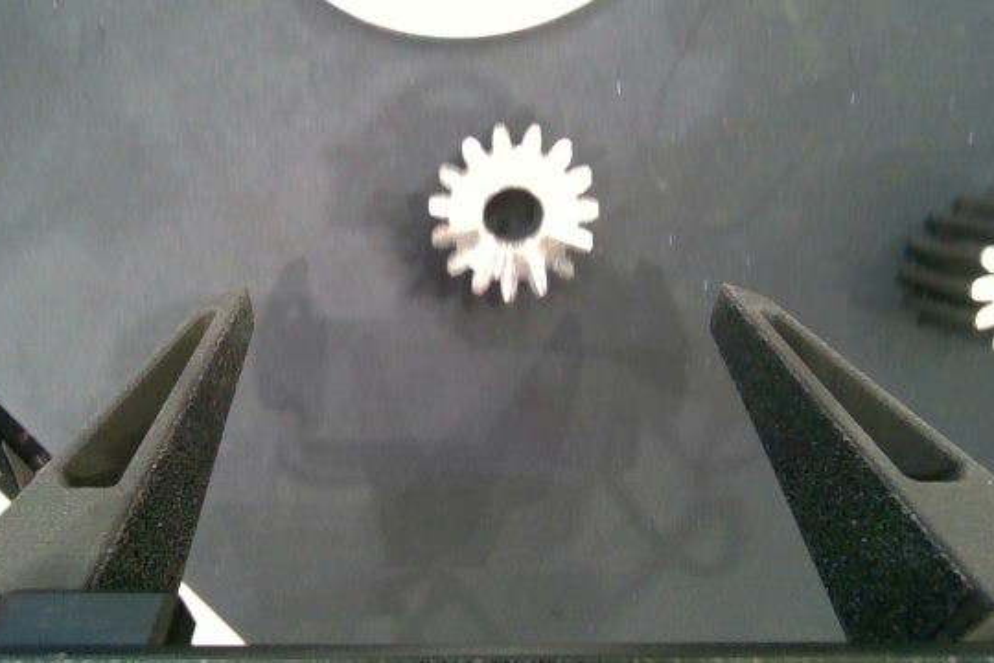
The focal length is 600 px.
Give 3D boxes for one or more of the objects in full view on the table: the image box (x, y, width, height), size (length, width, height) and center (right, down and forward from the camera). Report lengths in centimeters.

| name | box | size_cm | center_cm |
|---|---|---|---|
| silver metal gear | [429, 123, 169, 179] | [4.1, 4.0, 2.5] | [0.3, -3.2, 16.1] |

